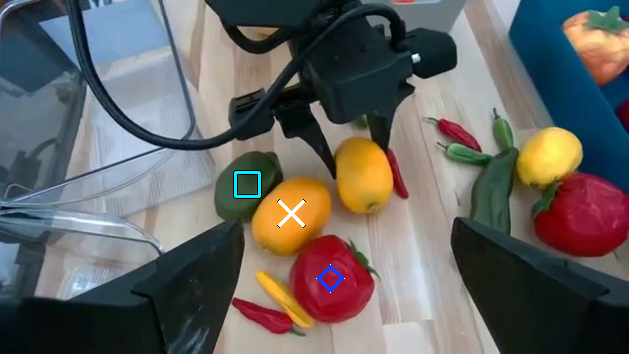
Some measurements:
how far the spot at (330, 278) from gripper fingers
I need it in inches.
5.4 inches

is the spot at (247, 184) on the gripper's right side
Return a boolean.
false

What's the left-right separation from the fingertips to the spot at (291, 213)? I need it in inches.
1.4 inches to the left

